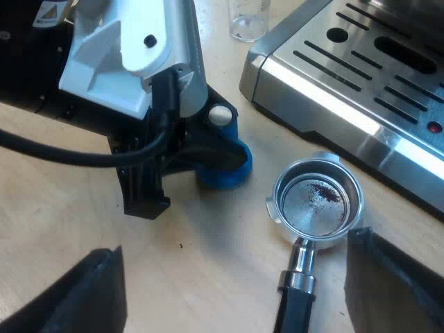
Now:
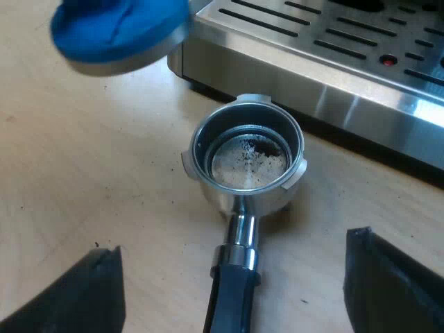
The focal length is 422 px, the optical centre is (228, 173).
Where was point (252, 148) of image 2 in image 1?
[316, 192]
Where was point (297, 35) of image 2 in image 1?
[360, 90]
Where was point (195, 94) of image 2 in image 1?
[260, 114]
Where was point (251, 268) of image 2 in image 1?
[310, 292]
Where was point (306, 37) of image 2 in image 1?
[367, 92]
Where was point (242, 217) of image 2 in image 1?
[304, 250]
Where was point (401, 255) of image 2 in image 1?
on the gripper
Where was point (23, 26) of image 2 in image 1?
hidden
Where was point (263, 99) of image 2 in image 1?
[334, 158]
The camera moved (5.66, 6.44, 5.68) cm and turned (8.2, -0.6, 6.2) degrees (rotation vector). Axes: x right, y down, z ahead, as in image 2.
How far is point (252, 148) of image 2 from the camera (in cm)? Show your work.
In image 1: (316, 192)
Lens distortion: small
Corrected for the turn = (316, 192) rotated by (-8.2, 0.6, -6.2) degrees = (327, 243)
Disparity in y = 243 − 148 = 95 px
Pixels from centre = 243 − 173 = 70 px
Depth = (focal length × move down − pixels from centre × move ahead) / disparity = (422 × 6.44 − 70 × 5.68) / 95 = (2717.68 − 397.6) / 95 = 2320.08 / 95 = 24.4 cm
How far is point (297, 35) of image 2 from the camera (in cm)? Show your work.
In image 1: (360, 90)
Lens distortion: small
Corrected for the turn = (360, 90) rotated by (-8.2, 0.6, -6.2) degrees = (356, 137)
Disparity in y = 137 − 35 = 102 px
Pixels from centre = 137 − 173 = -36 px
Depth = (focal length × move down − pixels from centre × move ahead) / disparity = (422 × 6.44 − (-36) × 5.68) / 102 = (2717.68 − (-204.48)) / 102 = 2922.16 / 102 = 28.6 cm
